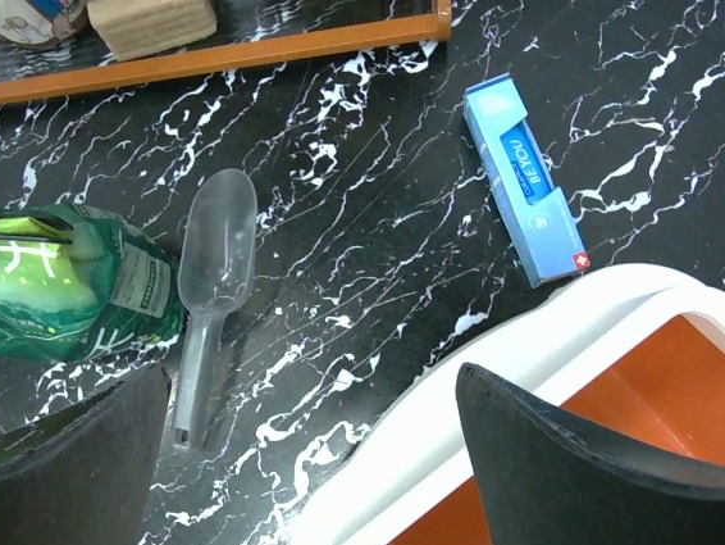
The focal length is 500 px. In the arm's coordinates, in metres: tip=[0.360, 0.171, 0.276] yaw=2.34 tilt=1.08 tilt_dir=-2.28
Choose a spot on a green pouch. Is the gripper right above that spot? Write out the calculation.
Green pouch: pixel (57, 282)
Spot straight below the gripper: (370, 403)
Error right in the picture ≈ -0.172 m
Error up in the picture ≈ 0.067 m
Picture right, in the arm's axes = (cos(yaw), sin(yaw)) = (cos(2.34), sin(2.34)) = (-0.696, 0.718)
Picture up, in the arm's axes = (-sin(yaw), cos(yaw)) = (-0.718, -0.696)
Move = error right · picture right + error up · picture up = -0.172 · (-0.696, 0.718) + 0.067 · (-0.718, -0.696) = (0.072, -0.170) m
Target = tip + move = (0.360, 0.171) + (0.072, -0.170) = (0.432, 0.001) m
Distance to move = √(0.072² + (-0.170)²) = 0.185 m
Lined up (within 0.02 m)? 0.185 ≥ 0.02, so no
